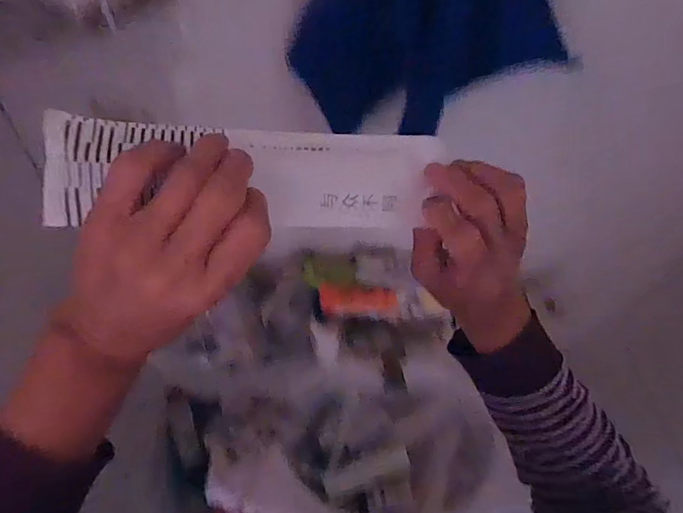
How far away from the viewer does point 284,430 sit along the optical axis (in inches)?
28.18

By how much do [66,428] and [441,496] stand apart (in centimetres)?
62.9

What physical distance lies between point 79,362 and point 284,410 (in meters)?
0.545

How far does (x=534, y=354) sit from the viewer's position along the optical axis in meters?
0.345

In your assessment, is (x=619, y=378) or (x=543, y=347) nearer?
(x=543, y=347)

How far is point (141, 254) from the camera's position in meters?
0.197

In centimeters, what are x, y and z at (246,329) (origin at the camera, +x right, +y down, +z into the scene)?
(-15.0, 11.5, 66.4)

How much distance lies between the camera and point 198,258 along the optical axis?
0.642 feet

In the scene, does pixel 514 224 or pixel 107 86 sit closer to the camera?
pixel 514 224

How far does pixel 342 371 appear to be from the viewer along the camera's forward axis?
0.824m

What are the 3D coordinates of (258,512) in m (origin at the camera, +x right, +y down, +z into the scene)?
(-0.129, 0.396, 0.652)

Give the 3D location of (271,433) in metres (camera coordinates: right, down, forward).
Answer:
(-0.115, 0.292, 0.696)

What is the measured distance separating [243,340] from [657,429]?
696 mm

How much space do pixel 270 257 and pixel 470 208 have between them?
1.494 feet

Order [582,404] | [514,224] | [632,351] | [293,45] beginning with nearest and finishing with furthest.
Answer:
[514,224] → [582,404] → [293,45] → [632,351]

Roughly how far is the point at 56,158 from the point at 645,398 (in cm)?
86.3

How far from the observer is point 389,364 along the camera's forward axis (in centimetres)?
76.9

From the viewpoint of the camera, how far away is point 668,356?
64.4 cm

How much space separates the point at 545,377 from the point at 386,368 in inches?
17.76

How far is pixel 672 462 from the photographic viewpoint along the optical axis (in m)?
0.683

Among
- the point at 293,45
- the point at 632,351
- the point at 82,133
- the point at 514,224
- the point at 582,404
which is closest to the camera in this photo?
the point at 82,133

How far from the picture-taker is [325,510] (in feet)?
2.232

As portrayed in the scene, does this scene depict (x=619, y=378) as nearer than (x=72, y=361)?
No
